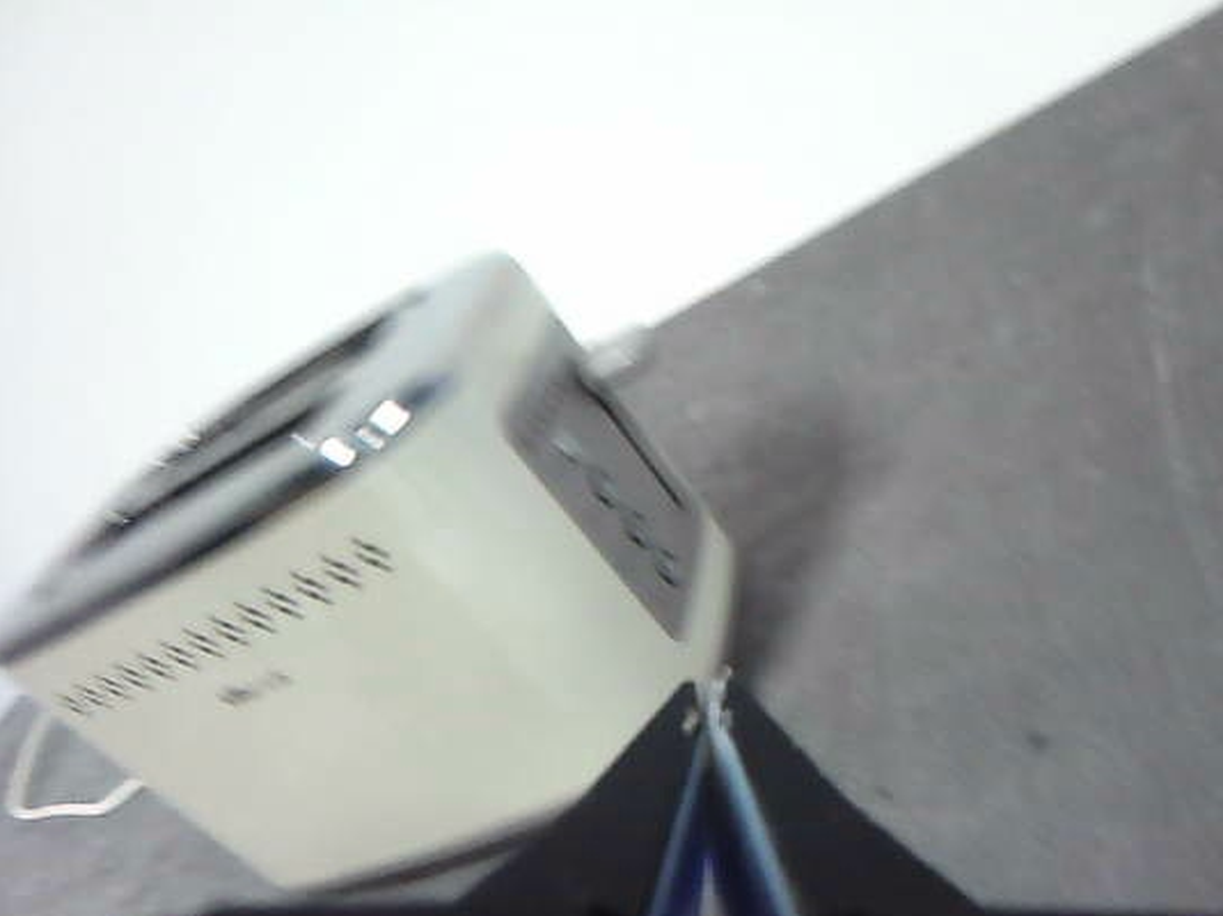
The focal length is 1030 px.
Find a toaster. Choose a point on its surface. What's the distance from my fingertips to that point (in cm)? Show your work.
Where the fingertips would meet: at (718, 754), depth ≈ 12.3 cm
Toaster: at (395, 649), depth ≈ 34.7 cm
Forward = object depth − fingertip depth = 34.7 − 12.3 = 22.4 cm
Right of the fingertips ≈ -10.7 cm
Down from the fingertips ≈ 1.8 cm
Straight-line distance = √(forward² + right² + down²) = √(22.4² + (-10.7)² + 1.8²) = 24.9 cm
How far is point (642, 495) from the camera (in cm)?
39.6
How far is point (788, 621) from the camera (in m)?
0.431
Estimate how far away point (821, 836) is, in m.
0.089
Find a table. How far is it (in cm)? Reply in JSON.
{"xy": [1105, 488], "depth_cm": 38.5}
